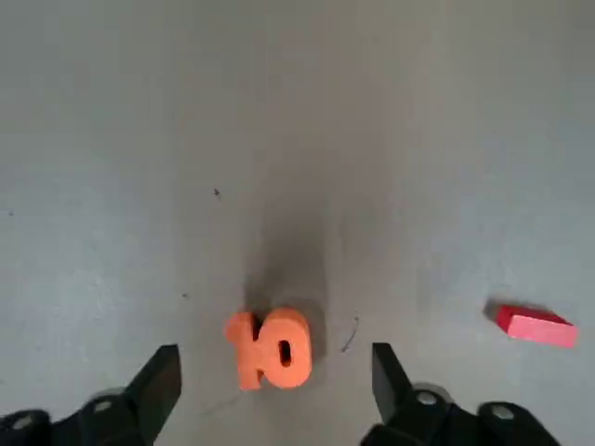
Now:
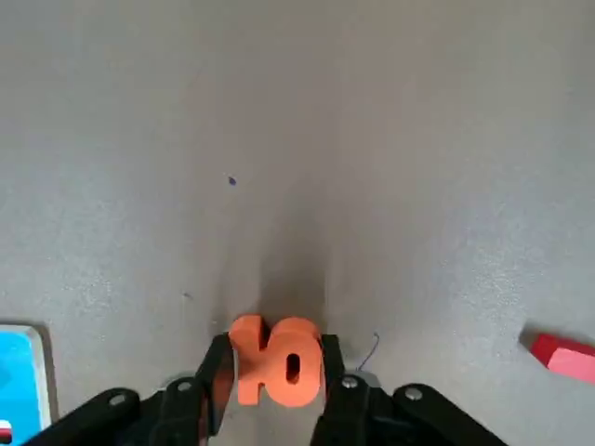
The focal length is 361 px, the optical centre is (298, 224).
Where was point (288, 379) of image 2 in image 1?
[282, 363]
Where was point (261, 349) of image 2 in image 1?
[255, 340]
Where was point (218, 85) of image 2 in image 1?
[202, 111]
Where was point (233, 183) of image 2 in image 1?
[221, 194]
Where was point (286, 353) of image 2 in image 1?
[278, 341]
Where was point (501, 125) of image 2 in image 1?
[447, 127]
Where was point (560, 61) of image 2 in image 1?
[491, 69]
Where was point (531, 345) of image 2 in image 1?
[493, 315]
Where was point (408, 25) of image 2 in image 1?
[359, 48]
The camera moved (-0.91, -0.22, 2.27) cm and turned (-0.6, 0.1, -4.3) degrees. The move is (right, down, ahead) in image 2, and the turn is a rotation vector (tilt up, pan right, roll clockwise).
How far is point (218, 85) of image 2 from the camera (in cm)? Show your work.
Same point in image 1: (202, 111)
Lens distortion: small
With the camera's turn undone = (202, 111) rotated by (0.6, -0.1, 4.3) degrees = (210, 100)
Shift in y = 100 - 85 = 15 px
Pixels from centre = 100 - 224 = -124 px
Depth = (focal length * move down - pixels from centre * move ahead) / shift = (361 * (-0.22) - (-124) * 2.27) / 15 = (-79.42 - (-281.48)) / 15 = 202.06 / 15 = 13.5 cm
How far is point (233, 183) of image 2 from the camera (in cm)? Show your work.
Same point in image 1: (221, 194)
Lens distortion: small
With the camera's turn undone = (221, 194) rotated by (0.6, -0.1, 4.3) degrees = (223, 184)
Shift in x = 223 - 233 = -10 px
Pixels from centre = 223 - 298 = -75 px
Depth = (focal length * move right - pixels from centre * move ahead) / shift = (361 * (-0.91) - (-75) * 2.27) / (-10) = (-328.51 - (-170.25)) / (-10) = -158.26 / (-10) = 15.8 cm
